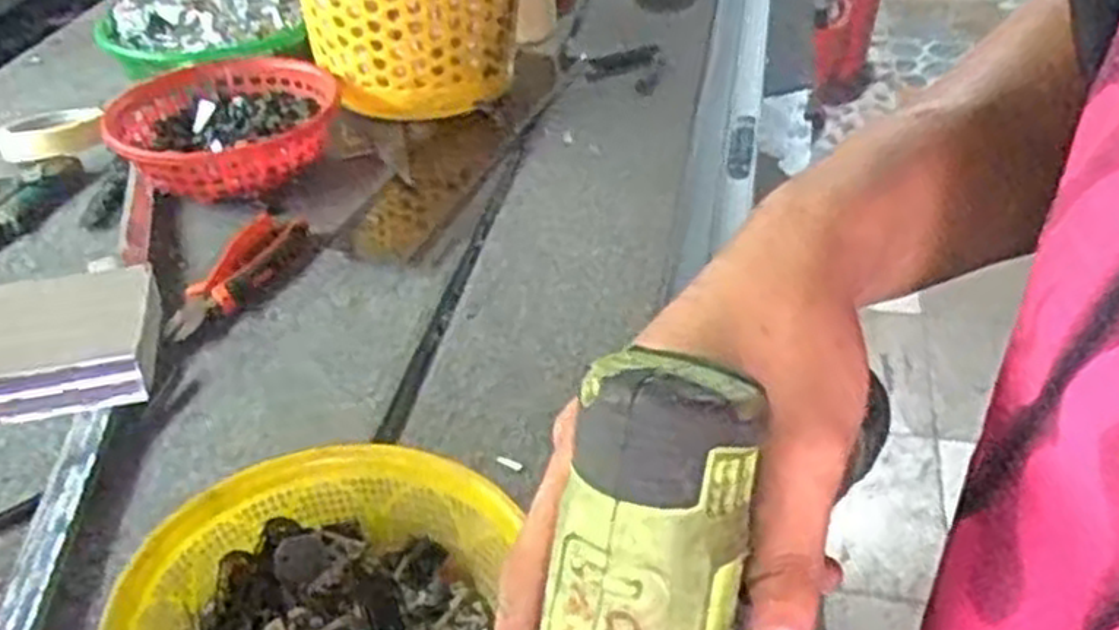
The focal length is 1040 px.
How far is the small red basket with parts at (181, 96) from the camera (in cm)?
89.4
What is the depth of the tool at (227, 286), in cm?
76.2
